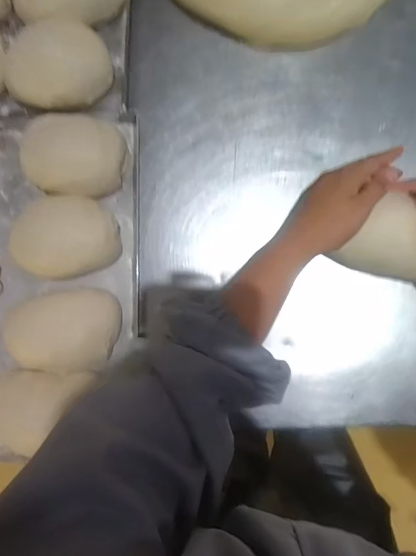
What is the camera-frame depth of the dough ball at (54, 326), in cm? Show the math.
Edges: (2, 330), (120, 330)
Actual size parallel to the image plane ≈ 13.1 cm
Apparent size = 120 - 2 = 118 px
Focal length ≈ 400 px
Distance from the camera = focal length · actual size / apparent size = 400 · 13.1 / 118 = 44.4 cm
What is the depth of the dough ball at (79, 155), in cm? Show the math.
Edges: (19, 153), (126, 153)
Actual size parallel to the image plane ≈ 12.0 cm
Apparent size = 126 - 19 = 107 px
Distance from the camera = focal length · actual size / apparent size = 400 · 12.0 / 107 = 44.9 cm
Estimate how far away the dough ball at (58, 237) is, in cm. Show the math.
Edges: (8, 240), (121, 240)
Actual size parallel to the image plane ≈ 12.5 cm
Apparent size = 121 - 8 = 113 px
Distance from the camera = focal length · actual size / apparent size = 400 · 12.5 / 113 = 44.2 cm
